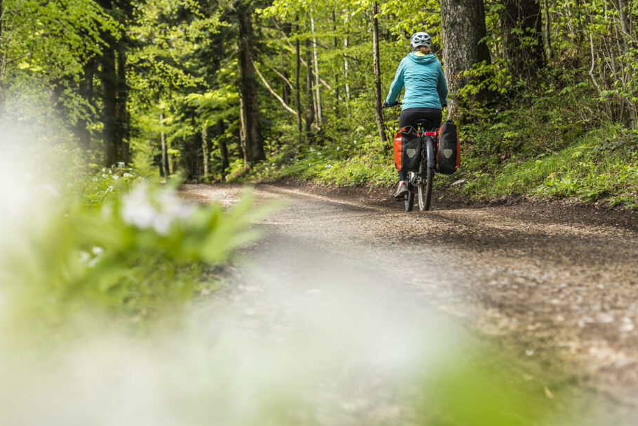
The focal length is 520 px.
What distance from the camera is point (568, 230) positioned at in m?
4.69

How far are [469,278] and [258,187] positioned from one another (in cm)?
1322

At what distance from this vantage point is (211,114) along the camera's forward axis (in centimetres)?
2291

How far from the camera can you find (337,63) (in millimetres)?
19518

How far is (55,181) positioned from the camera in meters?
5.99

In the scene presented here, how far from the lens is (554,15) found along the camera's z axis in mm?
10876

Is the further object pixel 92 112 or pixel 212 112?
pixel 212 112

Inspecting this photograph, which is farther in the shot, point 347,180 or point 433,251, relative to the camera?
point 347,180

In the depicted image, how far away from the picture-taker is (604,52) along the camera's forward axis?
28.3ft

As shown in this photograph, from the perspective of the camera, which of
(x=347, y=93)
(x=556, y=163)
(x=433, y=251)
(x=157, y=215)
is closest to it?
(x=157, y=215)

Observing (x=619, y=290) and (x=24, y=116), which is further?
(x=24, y=116)

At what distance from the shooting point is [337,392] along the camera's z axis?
6.10 feet

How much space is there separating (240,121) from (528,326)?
2246cm

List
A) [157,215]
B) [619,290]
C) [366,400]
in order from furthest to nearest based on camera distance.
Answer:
[619,290], [157,215], [366,400]

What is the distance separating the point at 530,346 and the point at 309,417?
949mm

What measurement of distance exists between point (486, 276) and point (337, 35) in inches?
597

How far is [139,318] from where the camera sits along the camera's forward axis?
2.09 meters

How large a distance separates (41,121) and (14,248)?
1163 cm

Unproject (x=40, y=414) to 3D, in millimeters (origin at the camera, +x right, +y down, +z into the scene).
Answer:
(-925, 667, 1692)

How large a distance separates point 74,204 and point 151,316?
2.48 feet

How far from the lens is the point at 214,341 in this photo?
2.05 meters

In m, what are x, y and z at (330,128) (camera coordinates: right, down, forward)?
(0.43, -3.12, 19.17)

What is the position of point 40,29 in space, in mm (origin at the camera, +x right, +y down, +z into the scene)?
(-5635, -3698, 10093)
